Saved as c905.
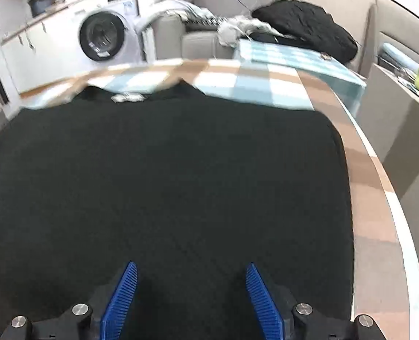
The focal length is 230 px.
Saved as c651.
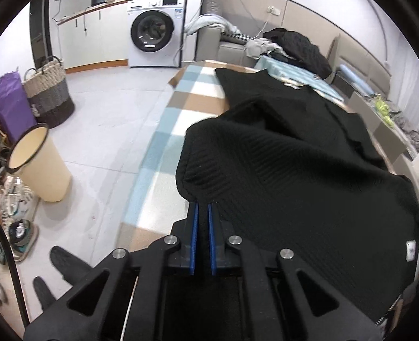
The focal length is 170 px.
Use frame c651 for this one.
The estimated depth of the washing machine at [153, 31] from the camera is 145 centimetres.
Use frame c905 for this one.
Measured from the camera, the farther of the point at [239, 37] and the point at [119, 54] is the point at [119, 54].
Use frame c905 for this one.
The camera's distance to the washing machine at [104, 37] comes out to 176 centimetres.
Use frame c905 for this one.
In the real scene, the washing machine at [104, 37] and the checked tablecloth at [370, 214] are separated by 240 centimetres, point to point.
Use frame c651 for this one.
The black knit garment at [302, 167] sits 19 centimetres from the camera.
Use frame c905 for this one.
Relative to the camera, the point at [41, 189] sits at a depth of 18 centimetres.
